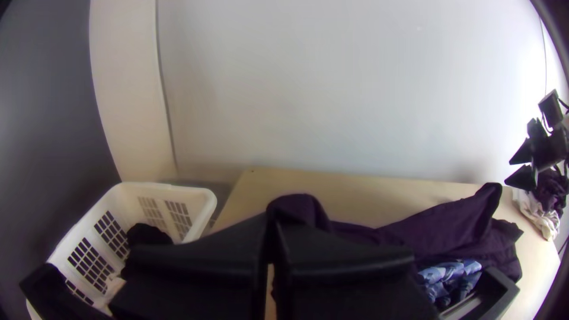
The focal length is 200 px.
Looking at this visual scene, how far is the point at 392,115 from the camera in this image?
526 millimetres

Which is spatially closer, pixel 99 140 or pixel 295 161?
pixel 295 161

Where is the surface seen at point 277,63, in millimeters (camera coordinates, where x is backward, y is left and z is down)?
(-525, -21, -281)

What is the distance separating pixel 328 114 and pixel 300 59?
0.176 metres

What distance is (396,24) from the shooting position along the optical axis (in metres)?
0.385

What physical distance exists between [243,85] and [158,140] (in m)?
0.482

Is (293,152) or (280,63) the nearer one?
(280,63)

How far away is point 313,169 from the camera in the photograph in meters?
0.670

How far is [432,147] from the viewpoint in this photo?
53.6 cm

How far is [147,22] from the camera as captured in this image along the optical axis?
50.6cm

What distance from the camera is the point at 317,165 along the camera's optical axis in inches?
25.95

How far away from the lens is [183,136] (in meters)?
0.733

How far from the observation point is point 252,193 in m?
0.477

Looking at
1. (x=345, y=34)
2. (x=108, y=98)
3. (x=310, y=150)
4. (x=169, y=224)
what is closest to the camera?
(x=345, y=34)

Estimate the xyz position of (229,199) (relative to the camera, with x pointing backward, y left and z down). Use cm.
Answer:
(-46.1, 9.3, 8.2)

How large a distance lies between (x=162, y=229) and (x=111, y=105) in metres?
0.709

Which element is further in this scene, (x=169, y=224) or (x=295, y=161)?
(x=295, y=161)

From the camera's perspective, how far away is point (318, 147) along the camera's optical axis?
62.8cm

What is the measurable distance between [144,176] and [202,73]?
0.688 m

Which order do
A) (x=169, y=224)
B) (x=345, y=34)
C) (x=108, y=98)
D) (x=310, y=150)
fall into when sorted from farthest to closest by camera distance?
(x=108, y=98) → (x=310, y=150) → (x=169, y=224) → (x=345, y=34)

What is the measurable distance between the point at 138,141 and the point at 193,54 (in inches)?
21.43

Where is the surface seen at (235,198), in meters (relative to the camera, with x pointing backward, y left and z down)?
(-0.463, 0.081, 0.081)

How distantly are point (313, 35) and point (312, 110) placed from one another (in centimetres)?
21.9
